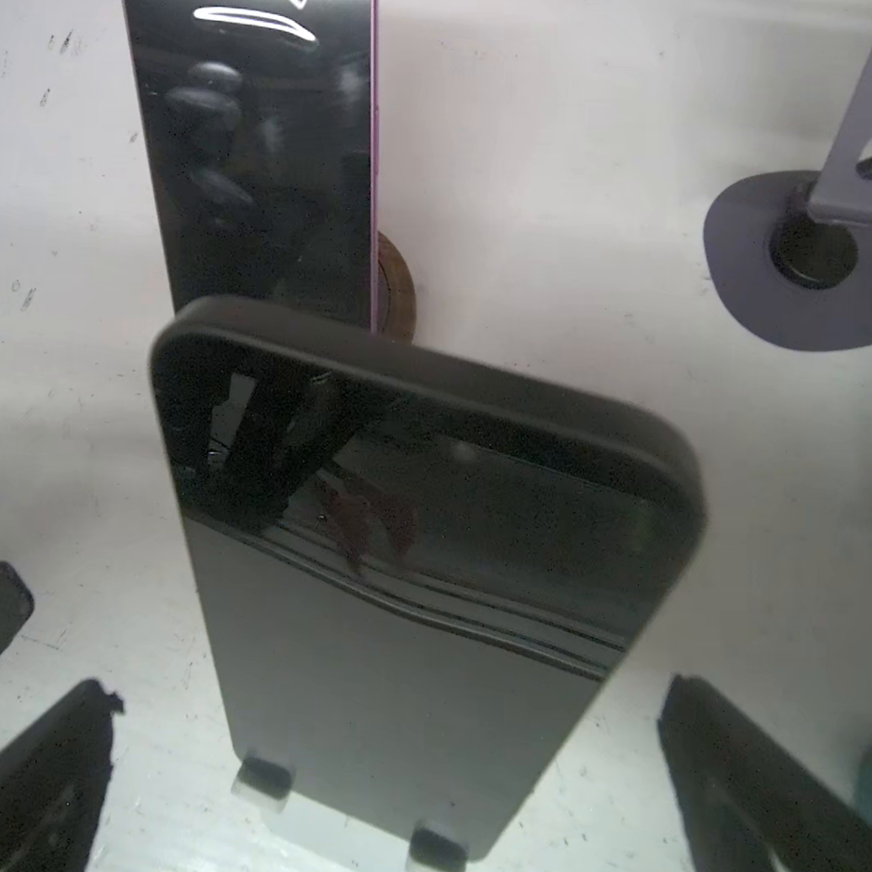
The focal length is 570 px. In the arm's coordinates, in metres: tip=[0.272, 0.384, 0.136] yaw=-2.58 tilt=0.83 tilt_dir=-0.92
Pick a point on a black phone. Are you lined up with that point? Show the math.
Black phone: at (420, 586)
Spot straight below the gripper: (400, 700)
Error right in the picture ≈ 0.005 m
Error up in the picture ≈ 0.018 m
Picture right, in the arm's axes = (cos(yaw), sin(yaw)) = (cos(-2.58), sin(-2.58)) = (-0.846, -0.533)
Picture up, in the arm's axes = (-sin(yaw), cos(yaw)) = (0.533, -0.846)
Move = error right × picture right + error up × picture up = 0.005 × (-0.846, -0.533) + 0.018 × (0.533, -0.846) = (0.005, -0.018) m
Target = tip + move = (0.272, 0.384) + (0.005, -0.018) = (0.277, 0.366) m
Distance to move = √(0.005² + (-0.018)²) = 0.019 m
Lined up (within 0.02 m)? 0.019 < 0.02, so yes
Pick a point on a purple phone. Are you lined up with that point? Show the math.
Purple phone: at (261, 132)
Spot straight below the gripper: (400, 700)
Error right in the picture ≈ -0.042 m
Error up in the picture ≈ 0.138 m
Picture right, in the arm's axes = (cos(yaw), sin(yaw)) = (cos(-2.58), sin(-2.58)) = (-0.846, -0.533)
Picture up, in the arm's axes = (-sin(yaw), cos(yaw)) = (0.533, -0.846)
Move = error right × picture right + error up × picture up = -0.042 × (-0.846, -0.533) + 0.138 × (0.533, -0.846) = (0.109, -0.094) m
Target = tip + move = (0.272, 0.384) + (0.109, -0.094) = (0.381, 0.290) m
Distance to move = √(0.109² + (-0.094)²) = 0.144 m
Lined up (within 0.02 m)? 0.144 ≥ 0.02, so no
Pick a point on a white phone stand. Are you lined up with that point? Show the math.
White phone stand: at (261, 789)
Spot straight below the gripper: (400, 700)
Error right in the picture ≈ -0.044 m
Error up in the picture ≈ -0.028 m
Picture right, in the arm's axes = (cos(yaw), sin(yaw)) = (cos(-2.58), sin(-2.58)) = (-0.846, -0.533)
Picture up, in the arm's axes = (-sin(yaw), cos(yaw)) = (0.533, -0.846)
Move = error right × picture right + error up × picture up = -0.044 × (-0.846, -0.533) + (-0.028) × (0.533, -0.846) = (0.022, 0.047) m
Target = tip + move = (0.272, 0.384) + (0.022, 0.047) = (0.294, 0.431) m
Distance to move = √(0.022² + 0.047²) = 0.052 m
Lined up (within 0.02 m)? 0.052 ≥ 0.02, so no
